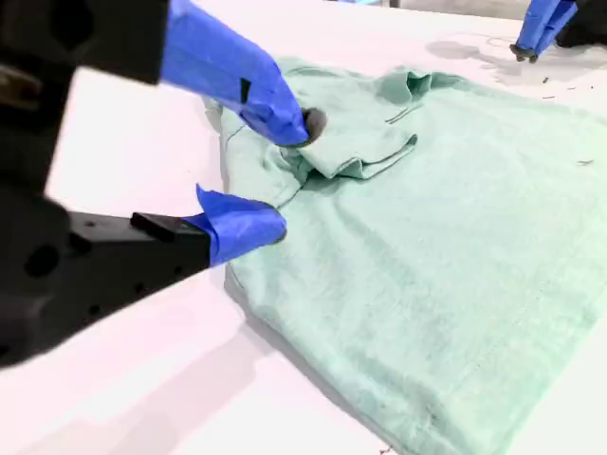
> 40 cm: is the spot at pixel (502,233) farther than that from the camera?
no
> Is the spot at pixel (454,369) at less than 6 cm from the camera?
no
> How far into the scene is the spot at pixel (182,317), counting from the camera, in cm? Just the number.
14.8
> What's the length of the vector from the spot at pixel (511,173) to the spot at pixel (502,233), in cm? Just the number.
4.7
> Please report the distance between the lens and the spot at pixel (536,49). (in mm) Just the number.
295
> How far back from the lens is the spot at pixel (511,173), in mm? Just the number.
204
